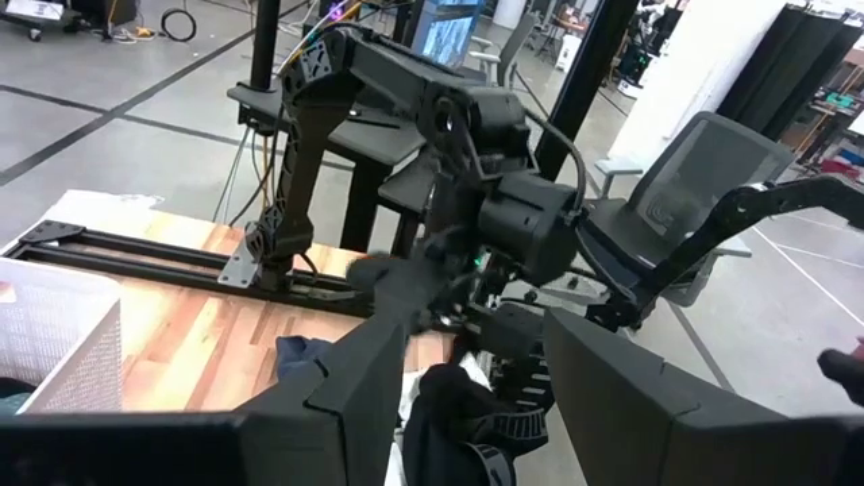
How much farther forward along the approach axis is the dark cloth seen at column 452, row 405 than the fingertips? 11.2 in
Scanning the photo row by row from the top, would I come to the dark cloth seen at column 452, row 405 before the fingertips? no
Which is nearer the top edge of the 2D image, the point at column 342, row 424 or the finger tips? the finger tips
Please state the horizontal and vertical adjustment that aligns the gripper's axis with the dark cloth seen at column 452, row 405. right 0.3 in; down 10.4 in
